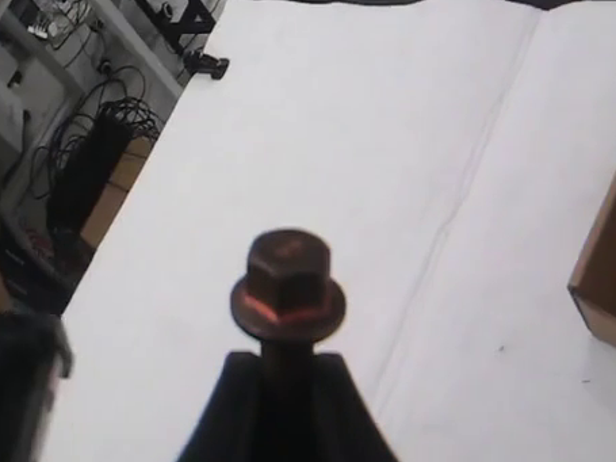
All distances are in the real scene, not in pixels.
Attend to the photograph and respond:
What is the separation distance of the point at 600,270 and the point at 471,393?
3.57 inches

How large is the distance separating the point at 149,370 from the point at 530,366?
0.947ft

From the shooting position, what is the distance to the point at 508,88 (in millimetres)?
431

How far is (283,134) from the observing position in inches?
21.34

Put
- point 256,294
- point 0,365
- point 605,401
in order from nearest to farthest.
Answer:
1. point 256,294
2. point 0,365
3. point 605,401

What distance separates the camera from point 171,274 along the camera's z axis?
0.547 metres

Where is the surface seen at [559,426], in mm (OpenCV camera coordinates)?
(118, 91, 325)

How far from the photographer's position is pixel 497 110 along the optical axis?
429 mm

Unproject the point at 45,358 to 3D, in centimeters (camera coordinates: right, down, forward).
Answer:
(-5.8, 2.8, 15.1)

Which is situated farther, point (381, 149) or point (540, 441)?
point (381, 149)

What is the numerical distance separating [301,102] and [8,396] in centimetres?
43.1

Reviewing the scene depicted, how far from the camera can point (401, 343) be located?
15.51 inches

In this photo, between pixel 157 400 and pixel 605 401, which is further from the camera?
pixel 157 400

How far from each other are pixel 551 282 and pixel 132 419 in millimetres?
317

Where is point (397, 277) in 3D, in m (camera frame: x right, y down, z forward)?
(0.055, 0.028, 0.415)

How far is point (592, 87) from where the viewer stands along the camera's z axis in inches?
15.56

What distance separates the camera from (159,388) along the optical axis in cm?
50.0

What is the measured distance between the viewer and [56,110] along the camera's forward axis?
1.749 m

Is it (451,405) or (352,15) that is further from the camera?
(352,15)

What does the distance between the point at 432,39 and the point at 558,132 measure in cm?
13.8

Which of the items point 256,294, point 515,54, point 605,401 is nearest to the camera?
point 256,294

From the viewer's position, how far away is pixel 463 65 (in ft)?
1.515

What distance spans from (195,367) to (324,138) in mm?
194
